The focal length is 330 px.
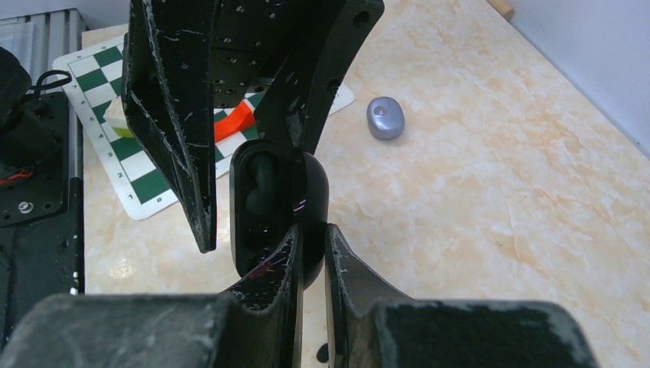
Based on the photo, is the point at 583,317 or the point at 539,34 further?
the point at 539,34

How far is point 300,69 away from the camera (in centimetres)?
15.3

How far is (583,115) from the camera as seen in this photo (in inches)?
18.87

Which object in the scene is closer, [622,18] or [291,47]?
[291,47]

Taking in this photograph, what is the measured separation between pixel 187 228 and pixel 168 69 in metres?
0.29

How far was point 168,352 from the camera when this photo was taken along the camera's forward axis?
3.0cm

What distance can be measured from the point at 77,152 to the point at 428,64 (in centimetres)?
51.7

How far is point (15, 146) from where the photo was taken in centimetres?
36.7

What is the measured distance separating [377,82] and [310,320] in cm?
34.9

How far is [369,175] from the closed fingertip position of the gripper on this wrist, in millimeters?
277

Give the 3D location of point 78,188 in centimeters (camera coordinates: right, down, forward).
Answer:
(-29.9, 0.2, 39.7)

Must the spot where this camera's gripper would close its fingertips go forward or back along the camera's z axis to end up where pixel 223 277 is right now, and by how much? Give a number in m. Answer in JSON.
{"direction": "forward", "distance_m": 0.200}

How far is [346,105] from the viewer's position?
473 mm

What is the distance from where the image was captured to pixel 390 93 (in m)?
0.49

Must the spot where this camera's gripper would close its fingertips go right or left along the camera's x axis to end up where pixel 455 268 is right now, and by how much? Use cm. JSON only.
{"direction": "right", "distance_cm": 14.6}

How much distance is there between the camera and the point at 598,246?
37.8 cm

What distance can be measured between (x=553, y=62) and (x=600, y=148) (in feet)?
0.64

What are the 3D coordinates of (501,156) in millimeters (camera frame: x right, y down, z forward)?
(234, -40, 438)

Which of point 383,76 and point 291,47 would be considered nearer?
point 291,47

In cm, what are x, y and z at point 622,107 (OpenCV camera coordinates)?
(43.8, -11.6, 48.3)

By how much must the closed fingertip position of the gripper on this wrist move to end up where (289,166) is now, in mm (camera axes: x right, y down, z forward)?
(-11, -29, -8)

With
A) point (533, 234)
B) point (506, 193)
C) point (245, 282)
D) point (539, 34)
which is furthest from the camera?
point (539, 34)

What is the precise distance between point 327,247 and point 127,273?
32.0 centimetres

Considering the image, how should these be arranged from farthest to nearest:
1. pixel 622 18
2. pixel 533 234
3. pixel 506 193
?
pixel 622 18 > pixel 506 193 > pixel 533 234

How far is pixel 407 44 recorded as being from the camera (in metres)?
0.55

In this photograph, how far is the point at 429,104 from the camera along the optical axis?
480mm

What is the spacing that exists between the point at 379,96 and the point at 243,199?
0.39m
